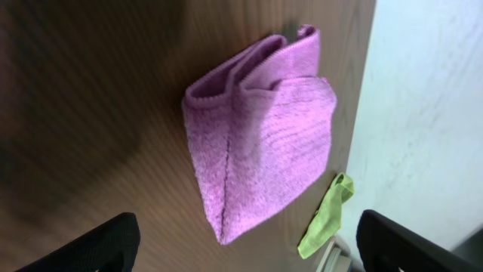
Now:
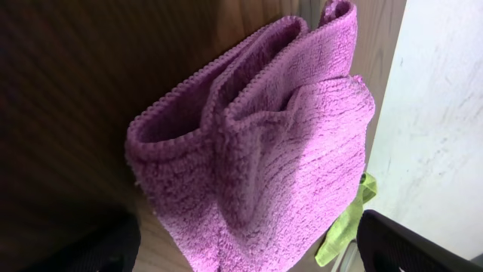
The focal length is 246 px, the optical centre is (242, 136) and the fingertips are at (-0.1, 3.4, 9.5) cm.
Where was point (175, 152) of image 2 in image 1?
[212, 104]
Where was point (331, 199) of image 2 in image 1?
[305, 166]
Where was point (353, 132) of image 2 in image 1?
[320, 117]
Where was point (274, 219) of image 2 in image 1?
[264, 167]
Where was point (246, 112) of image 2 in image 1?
[249, 86]
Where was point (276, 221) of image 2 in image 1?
[265, 170]
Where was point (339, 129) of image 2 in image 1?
[309, 112]
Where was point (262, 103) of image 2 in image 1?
[258, 84]
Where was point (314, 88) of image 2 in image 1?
[291, 82]
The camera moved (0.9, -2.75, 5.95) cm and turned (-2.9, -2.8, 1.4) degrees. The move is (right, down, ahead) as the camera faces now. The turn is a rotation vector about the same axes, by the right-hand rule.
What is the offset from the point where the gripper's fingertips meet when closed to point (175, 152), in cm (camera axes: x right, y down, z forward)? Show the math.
Match in image 1: (212, 104)
Lens distortion: small
Without the rotation = (212, 104) rotated by (2.9, 2.8, -1.4) degrees = (223, 92)
Disparity in y = 92 − 152 = -60 px
Pixels from centre = 92 − 136 = -44 px
Depth = (focal length × move down − pixels from centre × move ahead) / disparity = (246 × (-2.75) − (-44) × 5.95) / (-60) = (-676.5 − (-261.8)) / (-60) = -414.7 / (-60) = 6.9 cm
Right of the camera = (x − centre x) × depth / focal length = (175 − 242) × 6.9 / 246 = -1.9 cm
Down from the camera = (y − centre y) × depth / focal length = (152 − 136) × 6.9 / 246 = 0.4 cm
Offset = (right, down, depth) − fingertips = (-1.9, 0.4, 6.9) − (-0.1, 3.4, 9.5) = (-1.8, -3.0, -2.6) cm
Between the fingers? no
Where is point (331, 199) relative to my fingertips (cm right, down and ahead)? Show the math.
Match in image 1: (305, 166)
Lens distortion: small
Without the rotation = (305, 166) rotated by (2.9, 2.8, -1.4) degrees = (318, 152)
Disparity in y = 152 − 199 = -47 px
Pixels from centre = 152 − 136 = 16 px
Depth = (focal length × move down − pixels from centre × move ahead) / disparity = (246 × (-2.75) − 16 × 5.95) / (-47) = (-676.5 − 95.2) / (-47) = -771.7 / (-47) = 16.4 cm
Right of the camera = (x − centre x) × depth / focal length = (331 − 242) × 16.4 / 246 = 5.9 cm
Down from the camera = (y − centre y) × depth / focal length = (199 − 136) × 16.4 / 246 = 4.2 cm
Offset = (right, down, depth) − fingertips = (5.9, 4.2, 16.4) − (-0.1, 3.4, 9.5) = (6.0, 0.8, 6.9) cm
Between the fingers? no
